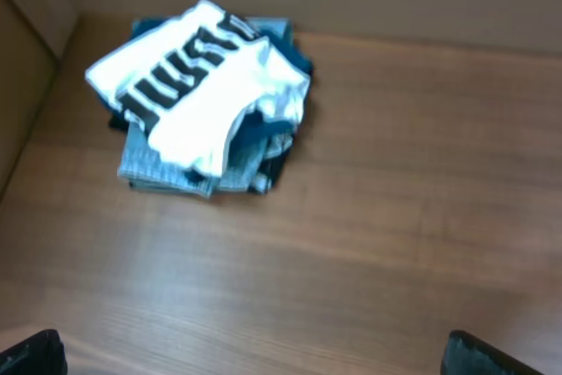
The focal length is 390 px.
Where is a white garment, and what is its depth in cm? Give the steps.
Position in the image: (200, 72)
Edges: (149, 139), (257, 34)
Apparent span = √((257 - 149)² + (139 - 34)²) = 151 px
True span ≈ 20.7 cm
Distance = focal length · true span / apparent span = 390 · 20.7 / 151 = 53.5 cm
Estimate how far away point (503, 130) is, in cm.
57.5
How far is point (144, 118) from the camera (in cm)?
49.8
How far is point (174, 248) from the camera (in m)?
0.561
